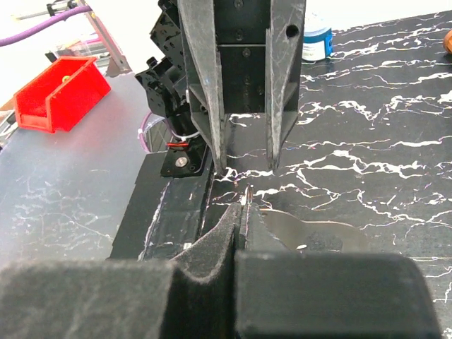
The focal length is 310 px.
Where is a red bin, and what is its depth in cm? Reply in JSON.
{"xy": [61, 94], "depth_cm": 59.7}
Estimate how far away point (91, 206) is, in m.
0.475
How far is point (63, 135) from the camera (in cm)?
62.9
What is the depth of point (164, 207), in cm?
44.2
